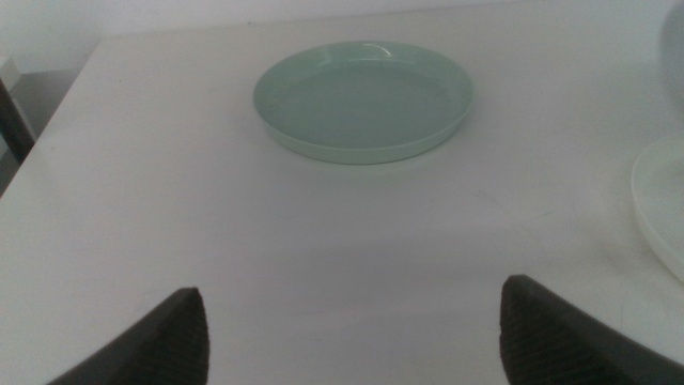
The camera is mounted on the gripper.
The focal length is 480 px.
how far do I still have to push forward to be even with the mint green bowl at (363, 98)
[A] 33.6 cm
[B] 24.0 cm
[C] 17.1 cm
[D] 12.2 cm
A
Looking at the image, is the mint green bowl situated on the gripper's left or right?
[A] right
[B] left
A
